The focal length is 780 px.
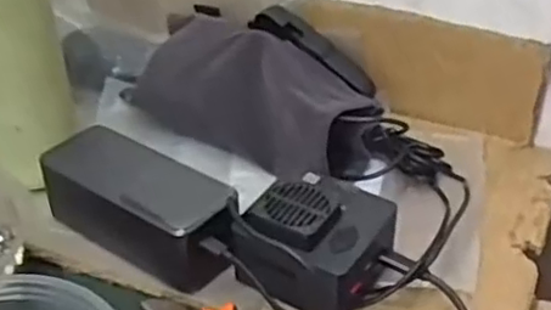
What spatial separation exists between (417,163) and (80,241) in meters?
0.231

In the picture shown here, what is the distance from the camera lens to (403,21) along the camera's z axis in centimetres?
56.5

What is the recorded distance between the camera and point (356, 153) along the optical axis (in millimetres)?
550

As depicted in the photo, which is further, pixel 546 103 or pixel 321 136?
pixel 546 103

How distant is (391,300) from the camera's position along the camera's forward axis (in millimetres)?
459

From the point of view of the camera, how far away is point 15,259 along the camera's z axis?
0.456 m

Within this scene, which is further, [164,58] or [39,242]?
[164,58]

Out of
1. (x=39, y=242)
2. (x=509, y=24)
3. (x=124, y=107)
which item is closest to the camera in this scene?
(x=39, y=242)

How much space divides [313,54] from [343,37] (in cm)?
4.2

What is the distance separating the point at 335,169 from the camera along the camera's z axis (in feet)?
1.688

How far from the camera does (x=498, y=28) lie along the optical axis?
0.540m

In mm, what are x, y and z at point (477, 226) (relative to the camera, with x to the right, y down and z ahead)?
(132, 47, 501)

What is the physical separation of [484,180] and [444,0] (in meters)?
0.130

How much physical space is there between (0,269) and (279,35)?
0.243 m

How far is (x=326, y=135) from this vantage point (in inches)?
19.81

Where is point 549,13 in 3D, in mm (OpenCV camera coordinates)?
(185, -96, 519)

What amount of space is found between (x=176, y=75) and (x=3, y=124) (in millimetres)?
128

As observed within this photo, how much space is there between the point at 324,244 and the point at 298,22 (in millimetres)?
200

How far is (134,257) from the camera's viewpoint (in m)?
0.482

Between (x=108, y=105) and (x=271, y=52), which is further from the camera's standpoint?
(x=108, y=105)

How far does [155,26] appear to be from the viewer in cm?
65.2

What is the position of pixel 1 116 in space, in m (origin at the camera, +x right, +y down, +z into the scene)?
(-0.172, -0.024, 0.501)

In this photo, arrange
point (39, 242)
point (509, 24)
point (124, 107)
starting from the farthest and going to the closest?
1. point (124, 107)
2. point (509, 24)
3. point (39, 242)
